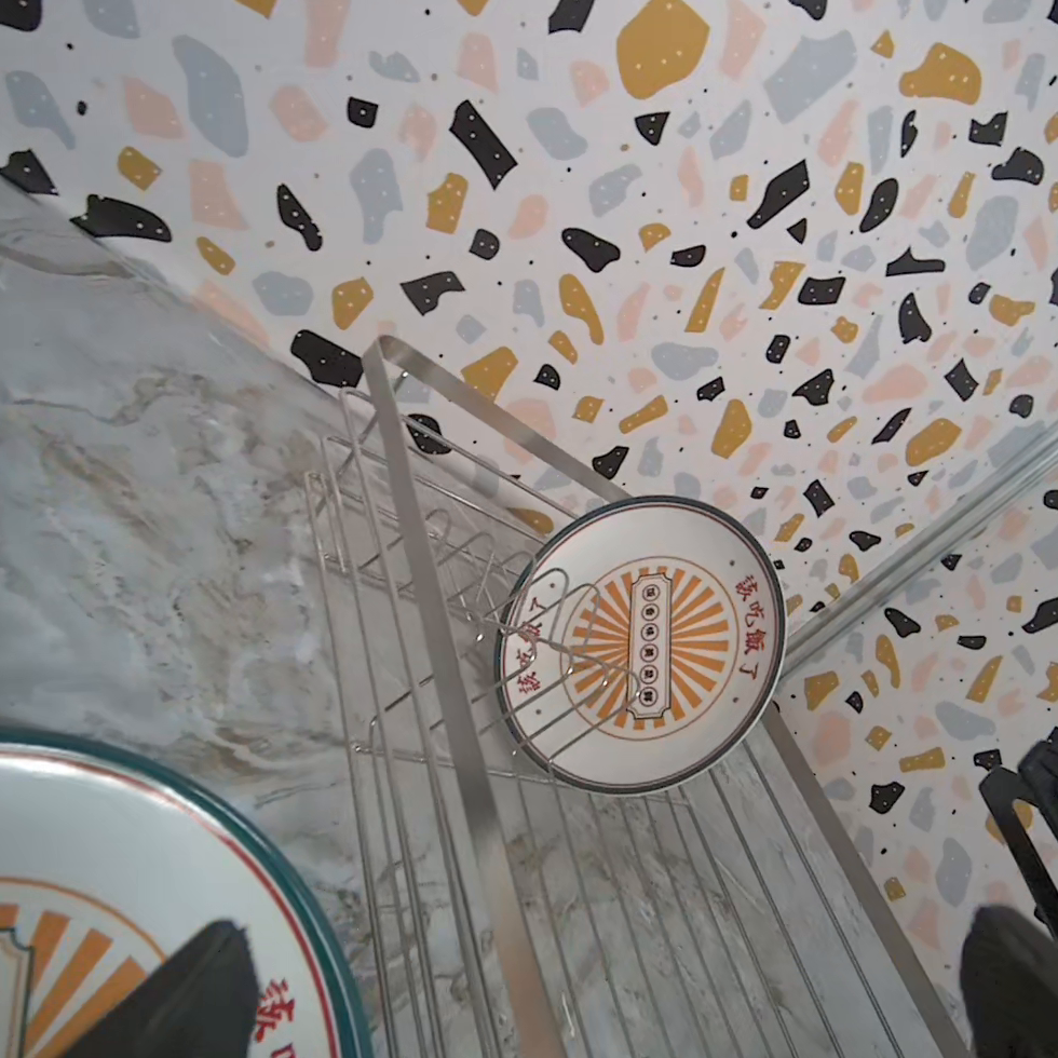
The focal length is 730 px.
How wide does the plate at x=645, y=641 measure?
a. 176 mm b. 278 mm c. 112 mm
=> a
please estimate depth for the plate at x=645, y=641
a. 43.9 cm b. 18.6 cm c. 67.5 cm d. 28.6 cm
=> a
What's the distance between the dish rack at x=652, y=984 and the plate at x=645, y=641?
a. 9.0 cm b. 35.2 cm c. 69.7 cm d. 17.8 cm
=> d
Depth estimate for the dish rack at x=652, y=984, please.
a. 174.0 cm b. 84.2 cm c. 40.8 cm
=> c
